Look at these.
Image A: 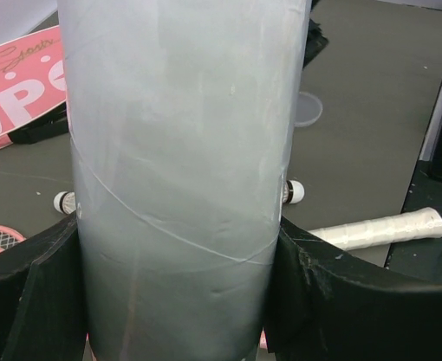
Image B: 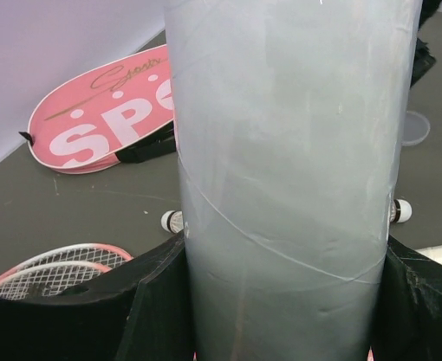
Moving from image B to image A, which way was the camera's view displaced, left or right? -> right
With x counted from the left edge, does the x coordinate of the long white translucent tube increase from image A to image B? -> yes
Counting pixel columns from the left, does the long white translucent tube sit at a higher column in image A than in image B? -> no
